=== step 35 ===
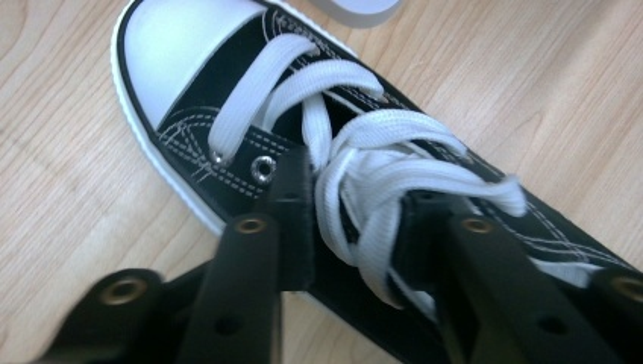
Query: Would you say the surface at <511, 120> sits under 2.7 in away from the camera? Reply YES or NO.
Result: NO
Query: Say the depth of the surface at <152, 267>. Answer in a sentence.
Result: Its depth is about 5.8 in.
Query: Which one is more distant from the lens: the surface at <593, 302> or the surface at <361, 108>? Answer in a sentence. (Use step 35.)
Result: That would be the surface at <361, 108>.
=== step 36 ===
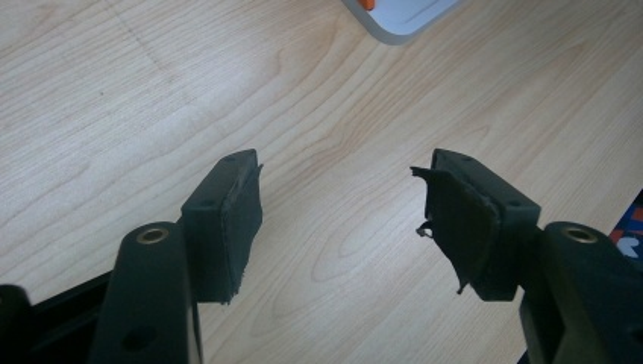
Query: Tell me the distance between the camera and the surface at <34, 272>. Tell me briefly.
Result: 6.4 in from the camera.
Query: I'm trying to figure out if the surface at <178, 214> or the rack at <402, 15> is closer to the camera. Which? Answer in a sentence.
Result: It looks like the surface at <178, 214> is nearer.
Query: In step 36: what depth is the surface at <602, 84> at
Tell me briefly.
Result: Maybe 11.5 in.
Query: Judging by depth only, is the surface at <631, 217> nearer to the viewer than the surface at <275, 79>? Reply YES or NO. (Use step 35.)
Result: NO
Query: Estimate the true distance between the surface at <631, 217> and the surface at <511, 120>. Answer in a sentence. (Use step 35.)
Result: I get 3.1 in.
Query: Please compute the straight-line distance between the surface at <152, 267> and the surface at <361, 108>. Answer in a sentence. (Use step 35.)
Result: It comes to 4.5 in.
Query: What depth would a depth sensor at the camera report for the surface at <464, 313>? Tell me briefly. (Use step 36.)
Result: 8.3 in, roughly.
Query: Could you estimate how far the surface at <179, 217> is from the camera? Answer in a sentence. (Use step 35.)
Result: I'd estimate 5.9 in.
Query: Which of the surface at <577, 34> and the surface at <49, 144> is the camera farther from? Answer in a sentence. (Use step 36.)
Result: The farther one is the surface at <577, 34>.
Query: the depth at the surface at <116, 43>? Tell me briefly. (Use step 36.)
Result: About 7.8 in from the camera.
